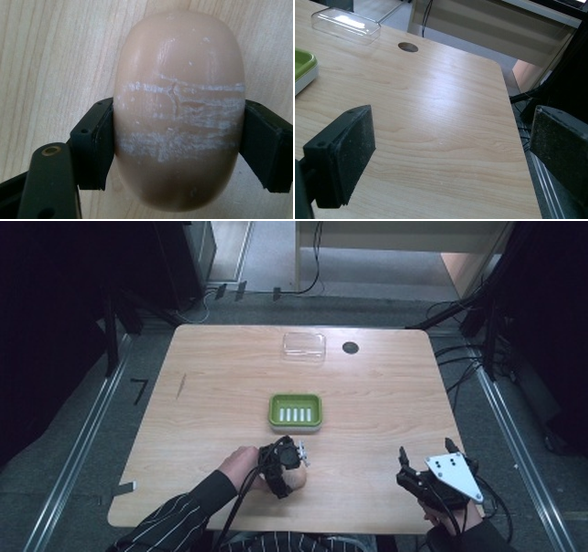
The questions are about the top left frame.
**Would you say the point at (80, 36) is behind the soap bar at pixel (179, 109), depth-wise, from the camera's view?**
Yes

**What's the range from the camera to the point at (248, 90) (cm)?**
The distance from the camera to the point at (248, 90) is 10.2 centimetres.

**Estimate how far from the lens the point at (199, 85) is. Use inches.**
The depth of the point at (199, 85) is 2.7 inches.

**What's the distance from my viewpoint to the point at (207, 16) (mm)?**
From where the picture was taken, the point at (207, 16) is about 76 millimetres away.

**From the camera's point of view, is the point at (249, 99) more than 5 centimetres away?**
Yes

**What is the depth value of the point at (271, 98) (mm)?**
The point at (271, 98) sits 102 millimetres from the camera.

